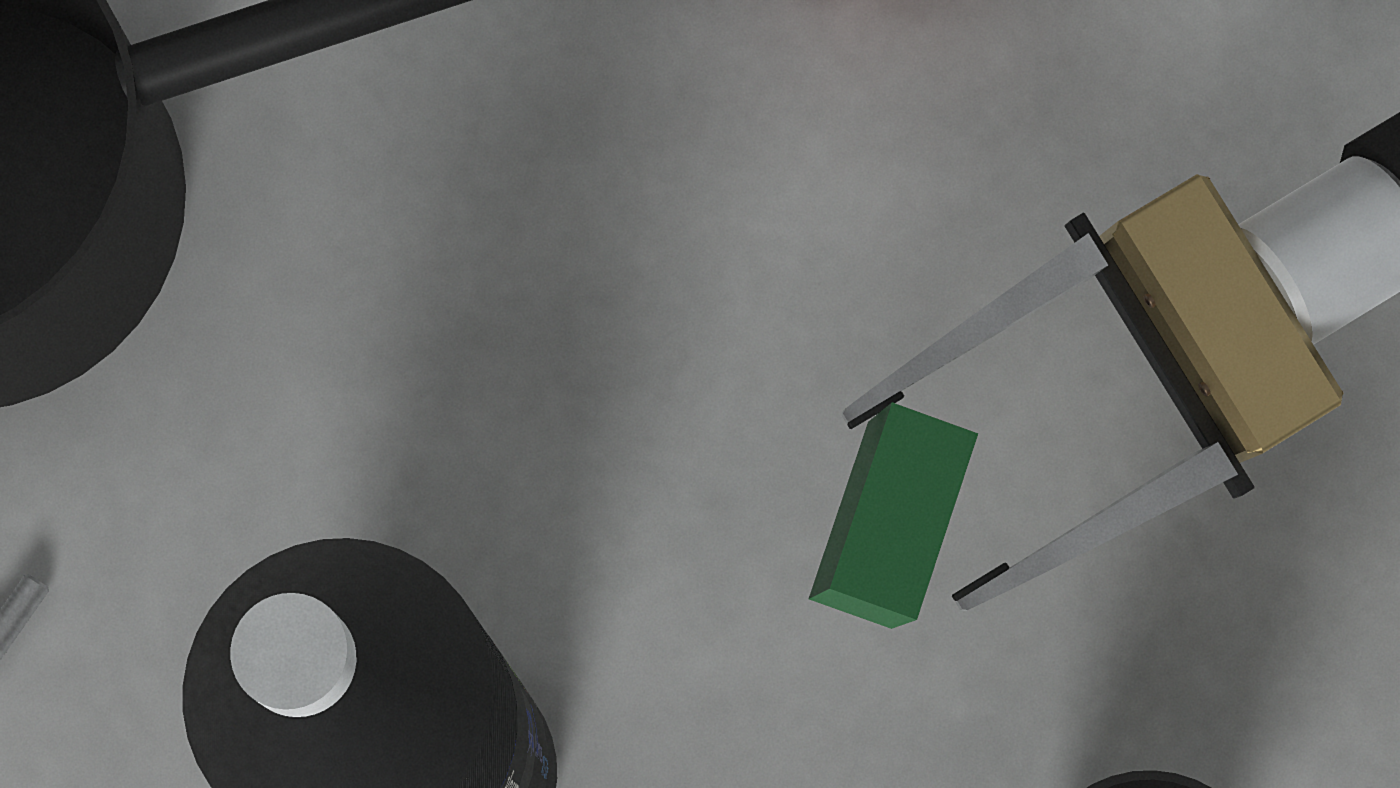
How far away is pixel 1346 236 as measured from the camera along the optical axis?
36.05 inches

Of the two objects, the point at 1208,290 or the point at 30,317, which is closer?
the point at 1208,290

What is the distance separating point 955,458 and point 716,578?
0.164 metres

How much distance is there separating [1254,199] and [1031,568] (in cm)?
22.4

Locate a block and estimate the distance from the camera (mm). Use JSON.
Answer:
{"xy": [893, 516], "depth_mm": 886}

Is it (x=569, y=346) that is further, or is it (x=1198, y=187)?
(x=569, y=346)

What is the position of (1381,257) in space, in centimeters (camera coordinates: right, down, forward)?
(22.4, -4.5, 91.8)

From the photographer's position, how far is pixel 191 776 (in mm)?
1018

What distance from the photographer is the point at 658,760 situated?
1014 mm

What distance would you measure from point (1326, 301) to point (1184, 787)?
0.544ft

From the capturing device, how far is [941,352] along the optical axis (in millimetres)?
912

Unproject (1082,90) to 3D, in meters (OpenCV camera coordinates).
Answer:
(0.147, -0.116, 1.069)

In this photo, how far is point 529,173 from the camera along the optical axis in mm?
1068

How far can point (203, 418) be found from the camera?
1049mm

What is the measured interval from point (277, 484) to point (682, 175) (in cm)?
19.3

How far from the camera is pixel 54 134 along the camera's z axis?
1.073 metres

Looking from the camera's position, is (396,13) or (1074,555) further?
(396,13)

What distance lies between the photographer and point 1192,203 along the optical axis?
91.6cm
